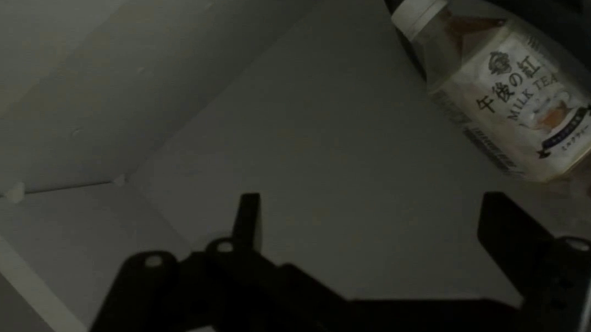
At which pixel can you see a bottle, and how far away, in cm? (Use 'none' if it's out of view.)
(x=525, y=102), 22.9cm
